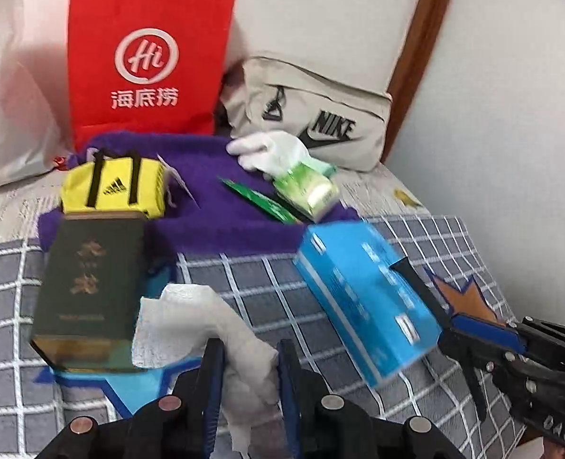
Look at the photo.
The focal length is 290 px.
Is point x=111, y=183 located more distant from the camera compared to point x=382, y=62?
No

Verify: point x=146, y=89 has smaller depth from the camera than the crumpled white tissue @ x=202, y=324.
No

The dark green box @ x=88, y=295 — depth?
15.3 centimeters

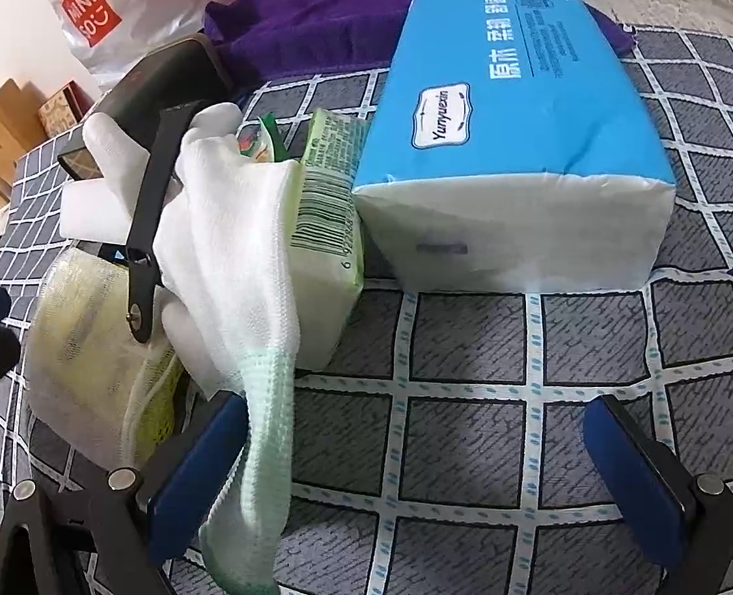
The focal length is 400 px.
Is point x=653, y=82 located more distant from the camera compared to the green cuff @ x=265, y=413?
Yes

Verify: the big blue tissue pack @ x=510, y=151 has smaller depth from the camera than the checked bedspread @ x=471, y=424.
Yes

The green tissue pack @ x=328, y=222 — depth?
9.8 centimeters

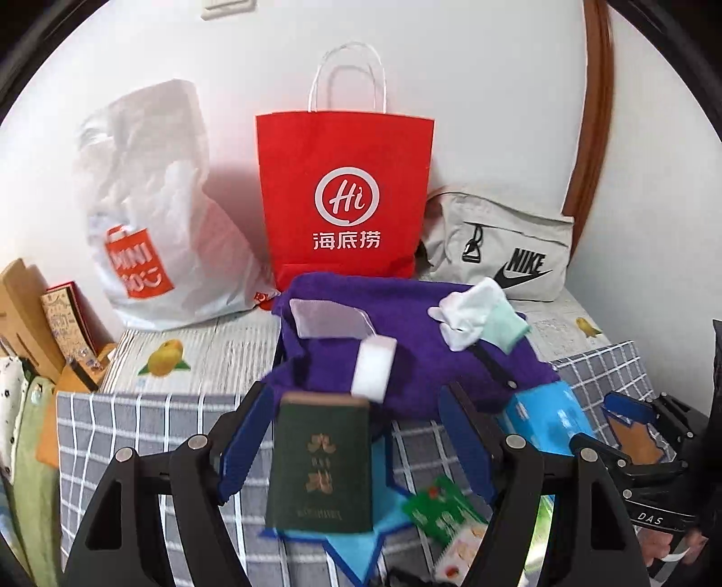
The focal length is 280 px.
Is the grey pouch @ x=501, y=252 located more distant from the camera compared to the blue star @ x=356, y=546?
Yes

Verify: the checked cover @ x=135, y=433 has smaller depth from the camera than the red bag @ x=344, y=198.
Yes

The green book @ x=320, y=465 — depth?
18.7 centimeters

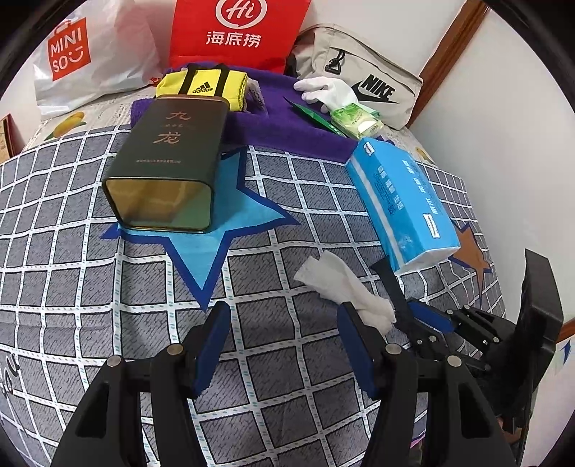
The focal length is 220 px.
Is the grey pouch @ x=363, y=75 located more distant from the camera compared to point x=296, y=431?
Yes

Verify: the bed @ x=107, y=287 has smaller depth from the camera than point x=462, y=259.
Yes

Point x=145, y=134 — depth?
12.2 centimeters

